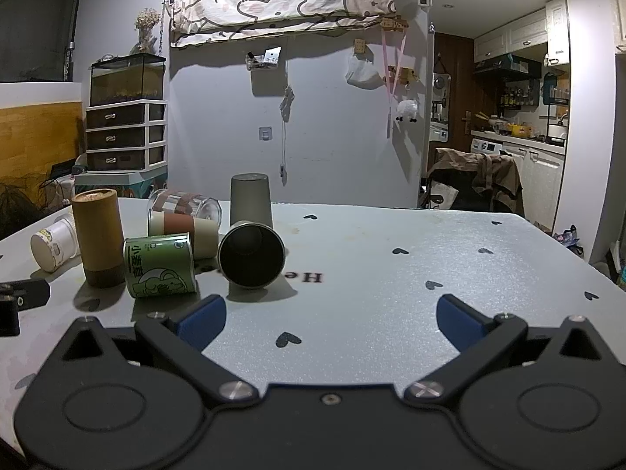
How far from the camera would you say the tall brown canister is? Roughly 33.0 centimetres
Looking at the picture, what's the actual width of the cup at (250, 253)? Roughly 8.4 centimetres
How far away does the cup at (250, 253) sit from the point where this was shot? Roughly 41.3 centimetres
